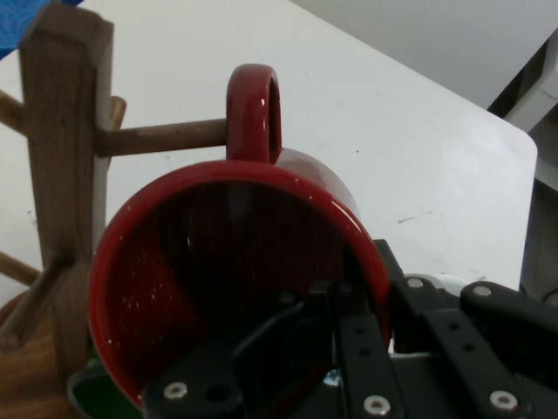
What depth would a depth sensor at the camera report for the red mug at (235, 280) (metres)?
0.236 metres
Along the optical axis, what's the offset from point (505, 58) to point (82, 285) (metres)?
-0.821 metres
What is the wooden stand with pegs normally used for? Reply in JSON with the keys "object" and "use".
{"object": "wooden stand with pegs", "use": "hanging mugs by their handles"}
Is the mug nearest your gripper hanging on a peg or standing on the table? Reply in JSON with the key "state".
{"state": "hanging on a peg"}
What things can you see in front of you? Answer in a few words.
Red mug, wooden mug tree, white table, green object, black gripper
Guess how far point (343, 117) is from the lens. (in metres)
0.664 metres
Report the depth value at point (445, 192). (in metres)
0.646 metres
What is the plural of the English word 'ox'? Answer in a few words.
Oxen
